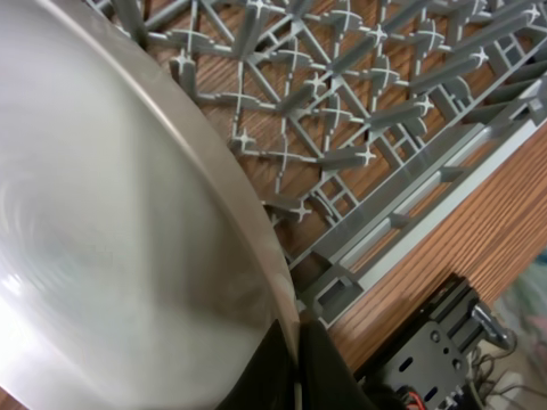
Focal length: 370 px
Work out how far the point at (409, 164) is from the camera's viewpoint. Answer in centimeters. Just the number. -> 29.9
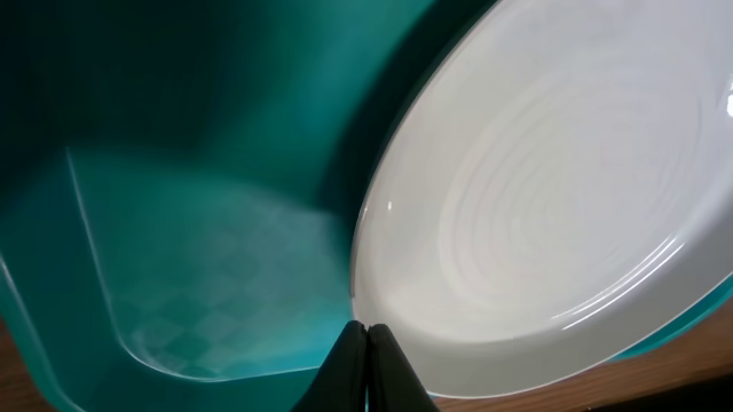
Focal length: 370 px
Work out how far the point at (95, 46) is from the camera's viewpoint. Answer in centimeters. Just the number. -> 7.7
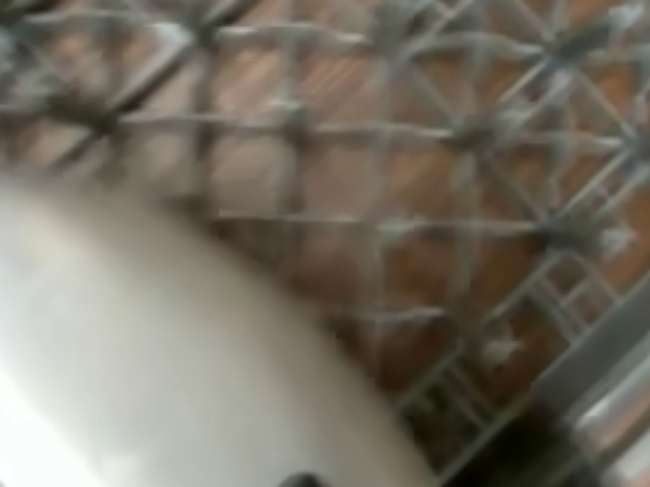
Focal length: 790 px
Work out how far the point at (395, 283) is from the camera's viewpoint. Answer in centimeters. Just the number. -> 33.2
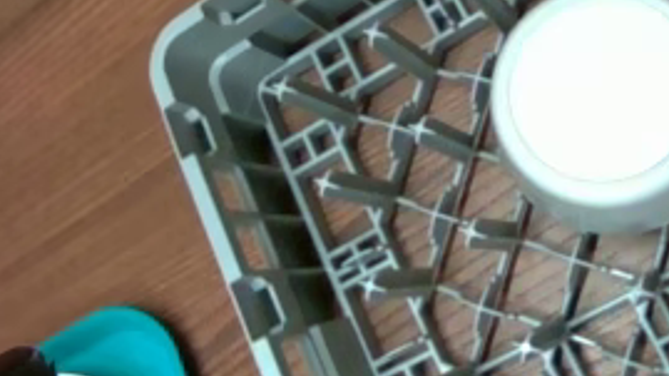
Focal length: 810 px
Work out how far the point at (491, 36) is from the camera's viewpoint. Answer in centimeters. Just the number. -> 43.7
